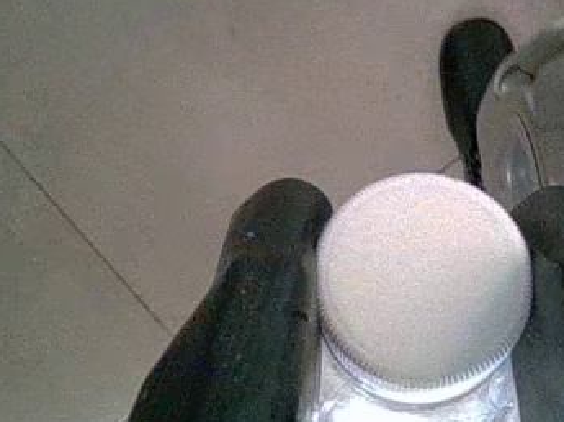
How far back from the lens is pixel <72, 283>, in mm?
About 692 mm
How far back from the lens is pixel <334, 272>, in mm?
About 85 mm
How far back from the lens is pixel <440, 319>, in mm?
About 81 mm
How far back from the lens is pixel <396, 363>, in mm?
About 80 mm
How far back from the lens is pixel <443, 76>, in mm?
About 578 mm
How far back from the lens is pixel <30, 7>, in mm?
About 642 mm
